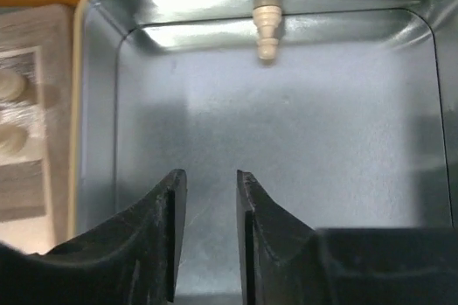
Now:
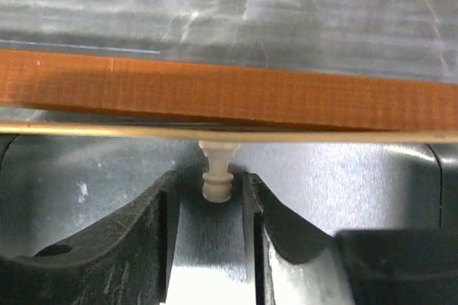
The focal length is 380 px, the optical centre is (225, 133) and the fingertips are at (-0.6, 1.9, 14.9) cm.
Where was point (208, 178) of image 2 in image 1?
[260, 42]
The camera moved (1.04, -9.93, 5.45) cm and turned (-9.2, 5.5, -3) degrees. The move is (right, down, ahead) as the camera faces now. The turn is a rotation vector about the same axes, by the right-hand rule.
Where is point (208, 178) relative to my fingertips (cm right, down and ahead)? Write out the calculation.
Match in image 1: (260, 42)
Lens distortion: small
With the camera's turn undone = (260, 42) rotated by (9.2, -5.5, 3) degrees = (231, -24)
Parallax in y = -24 - 178 = -202 px
Pixels from centre = -24 - 133 = -157 px
Depth = (focal length × move down - pixels from centre × move ahead) / parallax = (380 × (-9.93) - (-157) × 5.45) / (-202) = (-3773.4 - (-855.65)) / (-202) = -2917.75 / (-202) = 14.4 cm
Right of the camera = (x - centre x) × depth / focal length = (208 - 225) × 14.4 / 380 = -0.6 cm
Down from the camera = (y - centre y) × depth / focal length = (178 - 133) × 14.4 / 380 = 1.7 cm
From the fingertips = (right, down, depth) - fingertips = (-0.6, 1.7, 14.4) - (-0.6, 1.9, 14.9) = (0.0, -0.2, -0.5) cm
If I closed now, would that point be between the fingertips? yes
